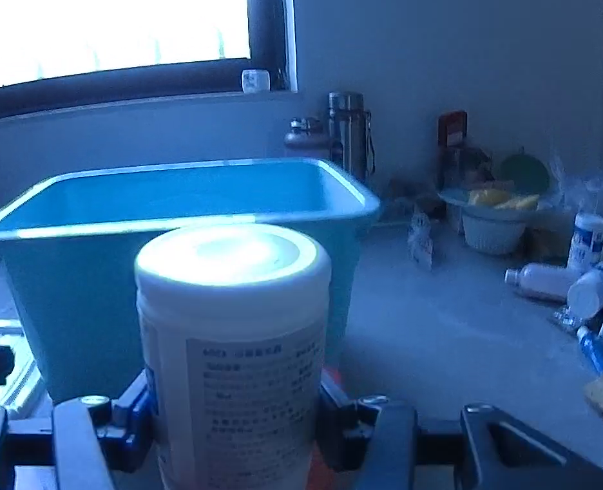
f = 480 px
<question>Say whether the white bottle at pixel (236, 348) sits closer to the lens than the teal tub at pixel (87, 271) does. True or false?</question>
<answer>true</answer>
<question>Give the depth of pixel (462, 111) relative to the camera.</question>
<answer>90.5 cm</answer>
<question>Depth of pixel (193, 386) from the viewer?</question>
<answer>8.7 cm</answer>
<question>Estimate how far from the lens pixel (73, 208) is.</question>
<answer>48.3 cm</answer>
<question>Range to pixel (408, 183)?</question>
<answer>92.7 cm</answer>
